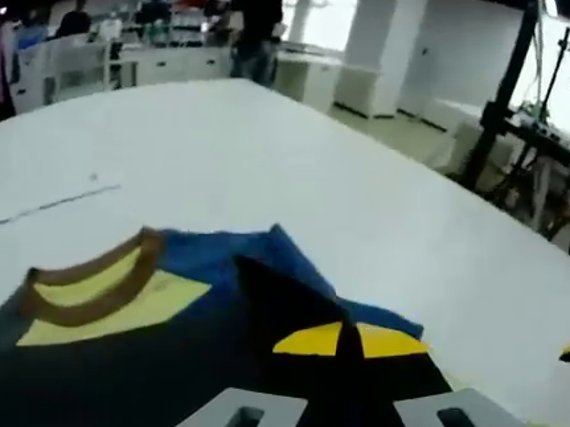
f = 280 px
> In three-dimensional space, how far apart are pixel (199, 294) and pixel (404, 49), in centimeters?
Roughly 460.1 cm.
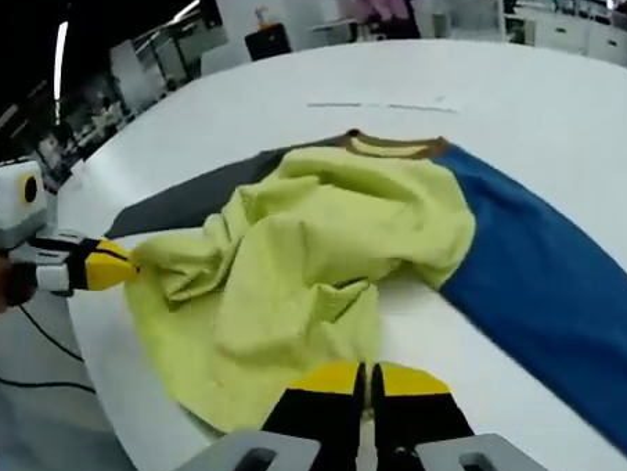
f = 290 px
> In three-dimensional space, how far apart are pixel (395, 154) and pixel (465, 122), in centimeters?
Roughly 12.1 cm.
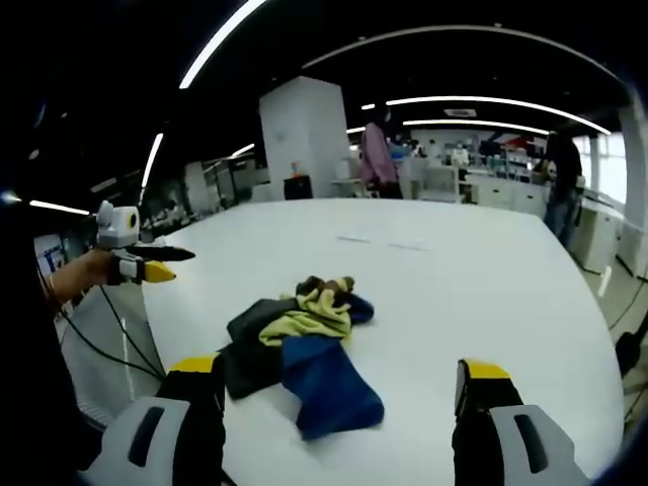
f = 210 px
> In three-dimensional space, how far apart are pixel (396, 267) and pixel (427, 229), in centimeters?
Roughly 25.4 cm.
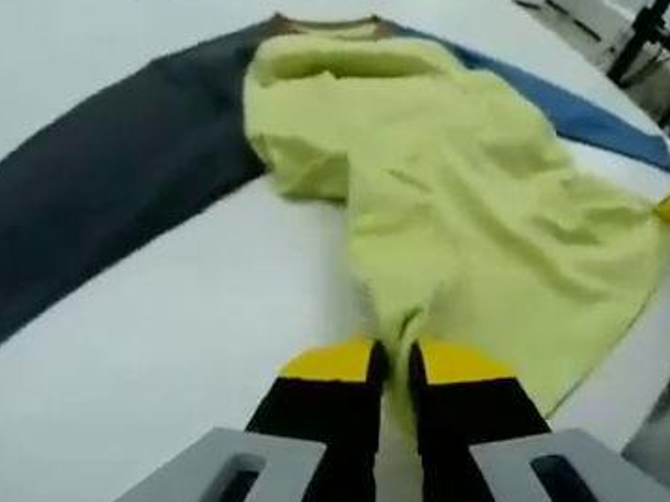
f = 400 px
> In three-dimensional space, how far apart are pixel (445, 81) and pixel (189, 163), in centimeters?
Roughly 23.8 cm.
